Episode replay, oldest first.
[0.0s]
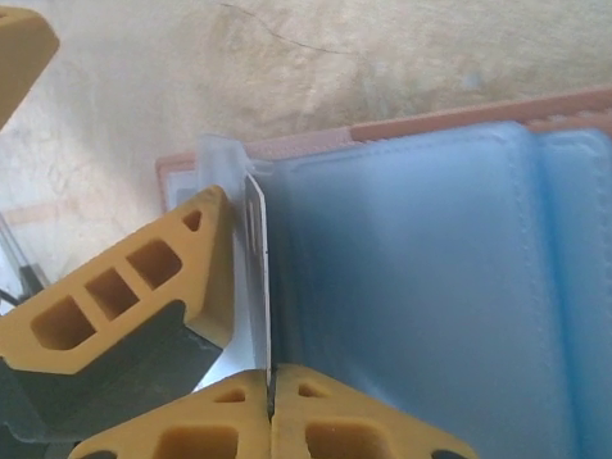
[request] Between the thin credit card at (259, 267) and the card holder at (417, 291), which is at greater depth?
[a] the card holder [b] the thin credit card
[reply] b
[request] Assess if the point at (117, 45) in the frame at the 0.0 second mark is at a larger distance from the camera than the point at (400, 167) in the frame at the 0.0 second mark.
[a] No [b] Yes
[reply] b
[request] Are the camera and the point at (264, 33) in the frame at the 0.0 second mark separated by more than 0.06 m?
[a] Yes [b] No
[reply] a
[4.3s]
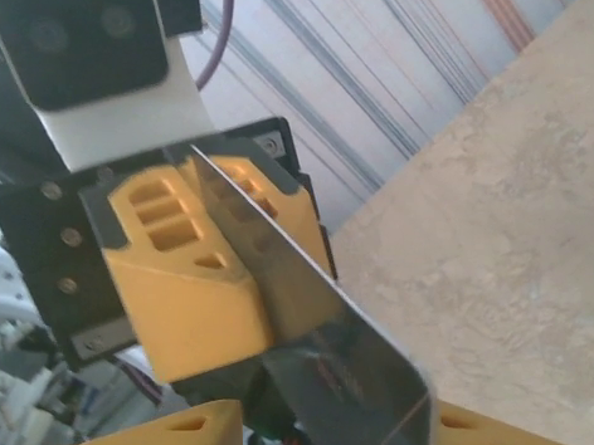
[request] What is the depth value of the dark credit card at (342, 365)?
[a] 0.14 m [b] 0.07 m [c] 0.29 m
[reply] b
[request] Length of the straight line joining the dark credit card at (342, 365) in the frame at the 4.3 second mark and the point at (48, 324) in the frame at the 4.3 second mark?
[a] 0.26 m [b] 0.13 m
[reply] b
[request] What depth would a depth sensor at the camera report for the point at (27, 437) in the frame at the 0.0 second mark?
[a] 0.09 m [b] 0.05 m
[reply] a
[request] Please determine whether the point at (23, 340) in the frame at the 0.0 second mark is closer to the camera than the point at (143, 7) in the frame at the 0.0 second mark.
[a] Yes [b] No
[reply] a
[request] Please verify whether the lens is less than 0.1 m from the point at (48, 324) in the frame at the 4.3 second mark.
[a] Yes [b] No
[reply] b
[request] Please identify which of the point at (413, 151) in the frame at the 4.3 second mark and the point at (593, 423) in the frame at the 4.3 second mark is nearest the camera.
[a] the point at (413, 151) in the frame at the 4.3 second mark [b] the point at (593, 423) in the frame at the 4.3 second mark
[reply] b
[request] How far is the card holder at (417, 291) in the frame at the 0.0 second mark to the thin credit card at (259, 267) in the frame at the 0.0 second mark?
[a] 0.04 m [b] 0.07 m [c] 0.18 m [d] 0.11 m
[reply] a
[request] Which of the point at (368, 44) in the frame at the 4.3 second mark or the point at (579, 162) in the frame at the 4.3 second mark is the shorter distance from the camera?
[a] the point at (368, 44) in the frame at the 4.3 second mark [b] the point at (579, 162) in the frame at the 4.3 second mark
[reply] b
